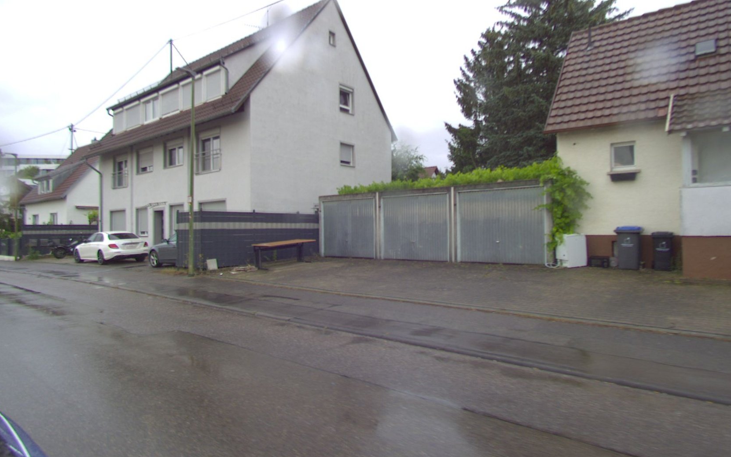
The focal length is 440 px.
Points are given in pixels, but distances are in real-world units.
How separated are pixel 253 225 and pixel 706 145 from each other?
42.8 feet

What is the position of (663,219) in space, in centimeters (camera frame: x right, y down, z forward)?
(733, -21, 1080)

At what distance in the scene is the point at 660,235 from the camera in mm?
10340

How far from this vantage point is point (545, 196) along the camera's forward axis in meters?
12.0

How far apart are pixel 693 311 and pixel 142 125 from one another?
25292 millimetres

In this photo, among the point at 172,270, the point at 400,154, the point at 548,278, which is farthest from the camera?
the point at 400,154

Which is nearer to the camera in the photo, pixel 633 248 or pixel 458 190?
pixel 633 248

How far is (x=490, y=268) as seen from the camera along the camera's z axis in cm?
1221

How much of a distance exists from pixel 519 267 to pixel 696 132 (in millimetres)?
5053

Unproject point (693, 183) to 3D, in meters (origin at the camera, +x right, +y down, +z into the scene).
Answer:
(7.06, -0.94, 9.44)

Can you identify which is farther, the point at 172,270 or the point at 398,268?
the point at 172,270

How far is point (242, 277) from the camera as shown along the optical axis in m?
13.0

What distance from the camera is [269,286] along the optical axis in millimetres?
11168

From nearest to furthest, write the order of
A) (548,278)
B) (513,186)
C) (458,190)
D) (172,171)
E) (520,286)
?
(520,286)
(548,278)
(513,186)
(458,190)
(172,171)

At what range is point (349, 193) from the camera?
58.3 feet

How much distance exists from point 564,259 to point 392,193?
5946mm

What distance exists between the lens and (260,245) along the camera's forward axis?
14628 millimetres

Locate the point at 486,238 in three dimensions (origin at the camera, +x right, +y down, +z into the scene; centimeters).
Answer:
(362, 29, 1319)

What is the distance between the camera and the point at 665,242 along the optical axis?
408 inches

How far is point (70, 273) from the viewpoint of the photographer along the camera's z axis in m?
17.4

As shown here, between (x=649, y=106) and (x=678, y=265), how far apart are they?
3844 mm

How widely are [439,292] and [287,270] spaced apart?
6203 millimetres

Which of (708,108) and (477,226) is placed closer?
(708,108)
